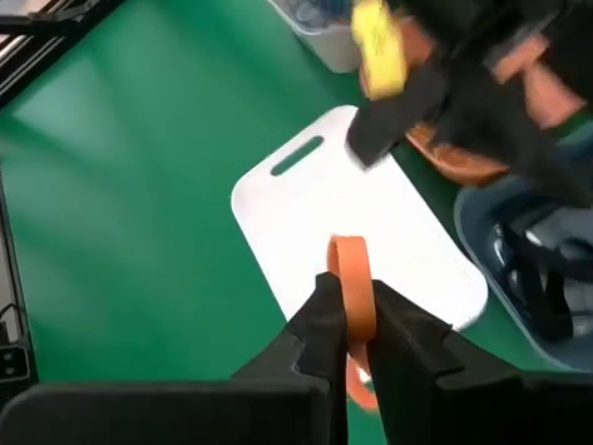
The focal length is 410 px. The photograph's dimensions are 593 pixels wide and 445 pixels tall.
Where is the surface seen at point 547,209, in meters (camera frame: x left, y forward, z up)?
(-0.204, 0.319, 0.010)

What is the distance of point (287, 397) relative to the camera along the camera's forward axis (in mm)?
34

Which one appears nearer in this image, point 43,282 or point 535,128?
point 535,128

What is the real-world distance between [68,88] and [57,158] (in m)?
0.115

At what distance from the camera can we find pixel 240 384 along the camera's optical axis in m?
0.035

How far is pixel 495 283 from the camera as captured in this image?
0.272 metres

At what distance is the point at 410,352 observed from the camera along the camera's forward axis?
70 mm

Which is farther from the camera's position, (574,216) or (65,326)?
(65,326)

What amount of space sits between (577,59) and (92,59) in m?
0.639

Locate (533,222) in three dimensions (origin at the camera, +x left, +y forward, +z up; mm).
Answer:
(-193, 320, 0)

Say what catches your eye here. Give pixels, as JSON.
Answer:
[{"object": "orange band", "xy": [350, 285]}]

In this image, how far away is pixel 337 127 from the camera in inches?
13.92

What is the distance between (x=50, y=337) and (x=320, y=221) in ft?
1.250

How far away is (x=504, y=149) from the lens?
0.185 metres

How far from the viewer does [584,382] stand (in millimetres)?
34

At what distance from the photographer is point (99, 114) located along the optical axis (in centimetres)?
58.5

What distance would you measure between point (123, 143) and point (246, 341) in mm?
322

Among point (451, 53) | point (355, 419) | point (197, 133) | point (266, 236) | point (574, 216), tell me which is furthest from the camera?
point (197, 133)
